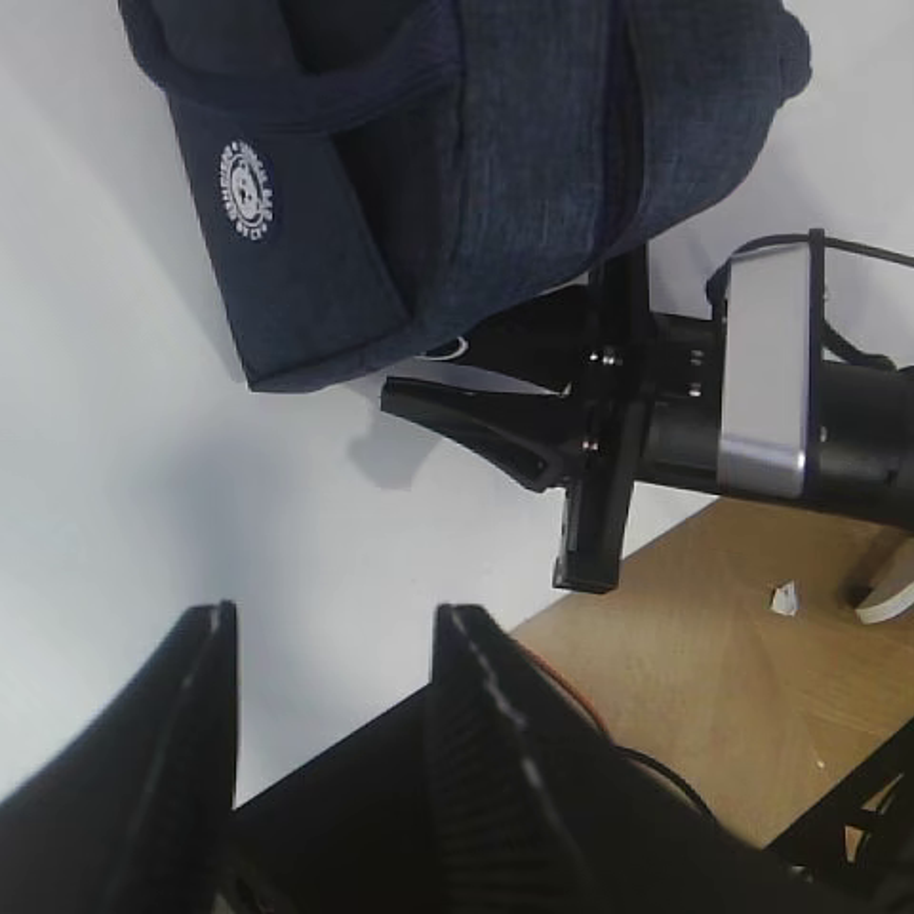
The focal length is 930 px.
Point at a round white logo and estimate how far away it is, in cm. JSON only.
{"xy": [246, 185], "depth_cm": 32.8}
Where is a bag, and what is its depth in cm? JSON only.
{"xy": [410, 166], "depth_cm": 24.7}
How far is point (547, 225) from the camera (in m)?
0.246
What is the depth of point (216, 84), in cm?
26.3
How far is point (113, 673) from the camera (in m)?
0.360
